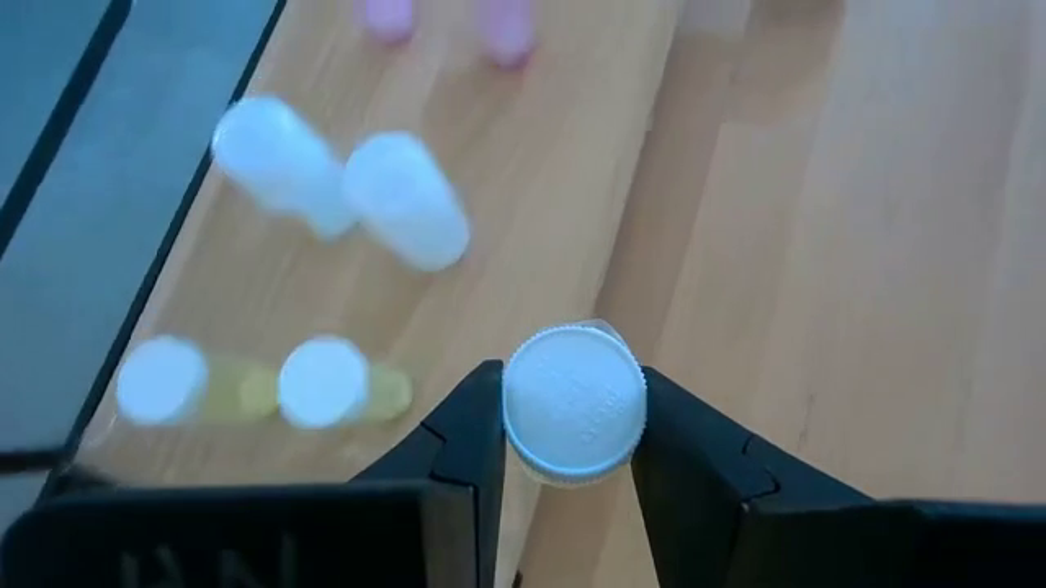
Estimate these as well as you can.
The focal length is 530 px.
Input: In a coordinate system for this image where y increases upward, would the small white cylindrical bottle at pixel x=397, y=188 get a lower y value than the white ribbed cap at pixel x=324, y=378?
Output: no
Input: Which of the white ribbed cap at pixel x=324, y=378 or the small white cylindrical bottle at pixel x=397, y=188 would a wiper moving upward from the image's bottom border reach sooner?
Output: the white ribbed cap
